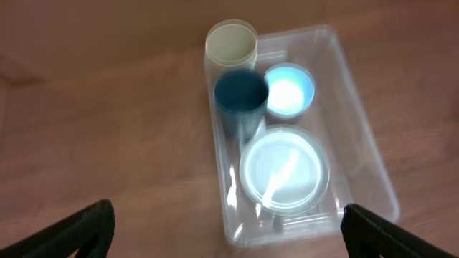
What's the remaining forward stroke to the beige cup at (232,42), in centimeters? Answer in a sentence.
The beige cup at (232,42) lies ahead of the gripper tips, along the gripper axis, by 39.4 centimeters.
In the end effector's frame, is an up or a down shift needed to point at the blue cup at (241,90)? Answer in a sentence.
To aim directly at the blue cup at (241,90), the end effector must shift, in its own frame, down.
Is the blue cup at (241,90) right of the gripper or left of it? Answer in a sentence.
The lateral correction needed for the blue cup at (241,90) is to the right.
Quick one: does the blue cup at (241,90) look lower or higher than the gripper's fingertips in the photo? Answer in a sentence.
The blue cup at (241,90) is higher in the photo.
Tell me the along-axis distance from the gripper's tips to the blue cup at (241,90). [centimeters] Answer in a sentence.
The forward offset of the blue cup at (241,90) from the gripper's fingertips along the tool axis is 33.0 centimeters.
